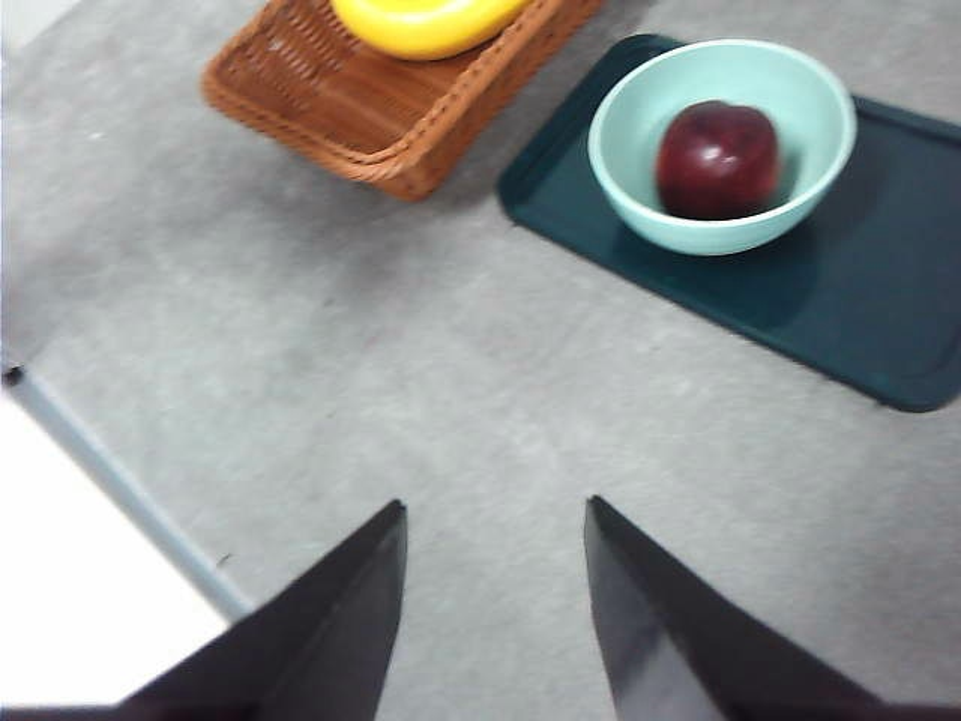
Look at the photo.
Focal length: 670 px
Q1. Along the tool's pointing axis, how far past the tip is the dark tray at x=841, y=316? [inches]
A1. 8.3 inches

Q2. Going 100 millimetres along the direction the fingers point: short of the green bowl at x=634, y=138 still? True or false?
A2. true

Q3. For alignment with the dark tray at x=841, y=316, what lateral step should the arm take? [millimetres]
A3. right 169 millimetres

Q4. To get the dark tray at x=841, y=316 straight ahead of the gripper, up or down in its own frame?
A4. down

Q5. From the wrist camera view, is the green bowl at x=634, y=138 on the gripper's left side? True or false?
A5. false

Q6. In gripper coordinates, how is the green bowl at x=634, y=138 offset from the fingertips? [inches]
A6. right 3.0 inches / up 2.0 inches / forward 11.2 inches

